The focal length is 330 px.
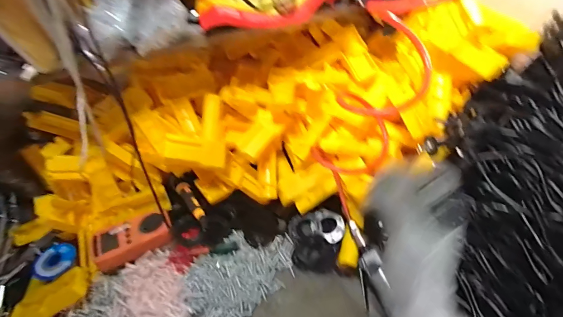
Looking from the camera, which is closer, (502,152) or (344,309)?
(502,152)

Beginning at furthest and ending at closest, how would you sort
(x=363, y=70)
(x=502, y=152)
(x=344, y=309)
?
(x=363, y=70) → (x=344, y=309) → (x=502, y=152)

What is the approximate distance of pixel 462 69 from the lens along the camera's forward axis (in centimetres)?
50.8

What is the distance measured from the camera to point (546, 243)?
0.396 meters

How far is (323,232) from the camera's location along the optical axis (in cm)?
57.6

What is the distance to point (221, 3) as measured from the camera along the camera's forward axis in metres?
0.546

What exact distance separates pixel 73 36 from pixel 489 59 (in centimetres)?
57.4

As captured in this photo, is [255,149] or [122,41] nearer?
[122,41]

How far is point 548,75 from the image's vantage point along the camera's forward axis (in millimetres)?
457

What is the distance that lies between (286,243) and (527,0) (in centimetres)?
52.7

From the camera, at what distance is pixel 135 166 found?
0.540 m

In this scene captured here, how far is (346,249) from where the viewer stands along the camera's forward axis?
1.751ft

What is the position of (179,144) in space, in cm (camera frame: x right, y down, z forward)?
(-16.9, -2.3, 54.0)

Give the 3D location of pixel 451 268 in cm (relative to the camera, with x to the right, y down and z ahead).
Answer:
(14.4, 9.4, 27.6)

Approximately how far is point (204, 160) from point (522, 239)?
0.491 metres

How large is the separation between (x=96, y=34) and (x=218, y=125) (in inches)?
9.30

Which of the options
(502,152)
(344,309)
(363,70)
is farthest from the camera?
(363,70)

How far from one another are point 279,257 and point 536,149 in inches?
15.96

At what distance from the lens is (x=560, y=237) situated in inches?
15.43

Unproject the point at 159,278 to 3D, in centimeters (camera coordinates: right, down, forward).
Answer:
(-19.6, 19.1, 52.0)

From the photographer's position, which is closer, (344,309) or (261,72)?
(344,309)

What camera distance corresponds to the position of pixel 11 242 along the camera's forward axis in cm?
56.6

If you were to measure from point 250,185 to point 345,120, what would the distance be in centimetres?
21.0
